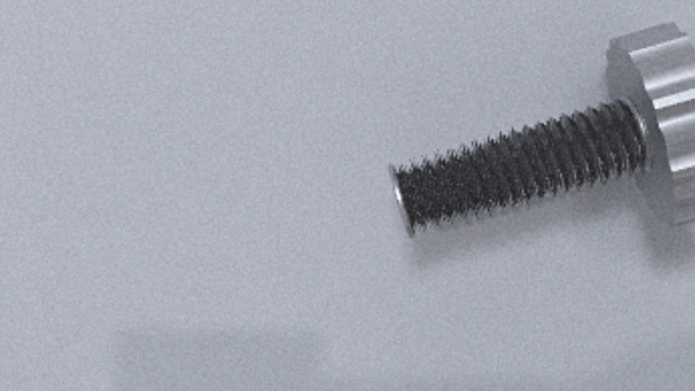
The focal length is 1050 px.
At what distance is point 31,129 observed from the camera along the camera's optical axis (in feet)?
0.550

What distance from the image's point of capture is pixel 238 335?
6.96 inches

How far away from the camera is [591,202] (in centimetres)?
17.1

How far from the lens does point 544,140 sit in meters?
0.151

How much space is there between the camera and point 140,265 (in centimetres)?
17.4

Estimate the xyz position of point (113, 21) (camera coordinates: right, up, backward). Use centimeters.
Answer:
(-3.7, 2.7, -16.3)

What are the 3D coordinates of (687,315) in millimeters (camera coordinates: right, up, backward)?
(57, -20, -176)

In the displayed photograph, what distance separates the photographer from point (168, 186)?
0.170 meters

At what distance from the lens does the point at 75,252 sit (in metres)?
0.173

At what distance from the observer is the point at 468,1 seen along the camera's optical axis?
0.534 feet
